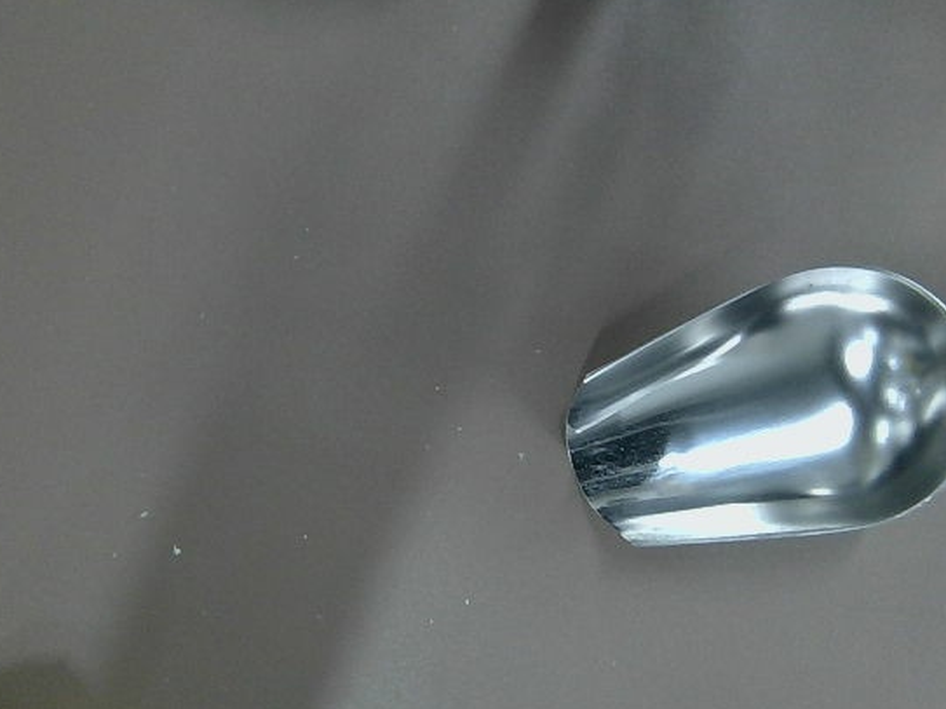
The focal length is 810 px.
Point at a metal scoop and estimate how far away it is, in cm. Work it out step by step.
Pixel: (783, 410)
Edge pixels: (801, 272), (830, 532)
Size in the image = sqrt((830 - 801)^2 + (532 - 272)^2) = 262 px
Real size: about 9.9 cm
Depth = focal length * real size / size in the image = 810 * 9.9 / 262 = 30.6 cm
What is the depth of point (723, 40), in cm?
32.6
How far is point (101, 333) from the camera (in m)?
0.318
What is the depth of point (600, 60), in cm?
32.4
